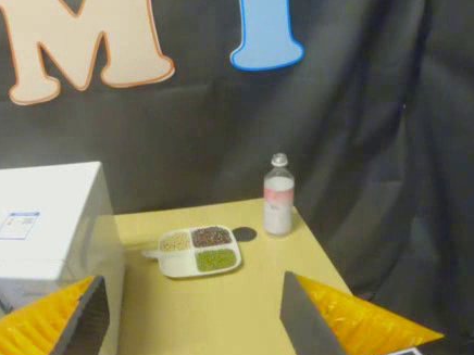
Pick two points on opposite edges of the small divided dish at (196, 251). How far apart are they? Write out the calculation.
True span ≈ 16.4 cm
Edge pixels: (155, 258), (237, 246)
Span in the image = √((237 - 155)² + (258 - 246)²) = 83 px
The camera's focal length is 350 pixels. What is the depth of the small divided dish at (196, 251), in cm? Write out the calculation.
Depth = focal length × true span / span in the image = 350 × 16.4 / 83 = 69.2 cm
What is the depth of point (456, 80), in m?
0.59
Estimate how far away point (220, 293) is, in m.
0.55
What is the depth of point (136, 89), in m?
0.70
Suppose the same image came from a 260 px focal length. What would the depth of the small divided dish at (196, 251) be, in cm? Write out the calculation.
Depth = focal length × true span / span in the image = 260 × 16.4 / 83 = 51.4 cm
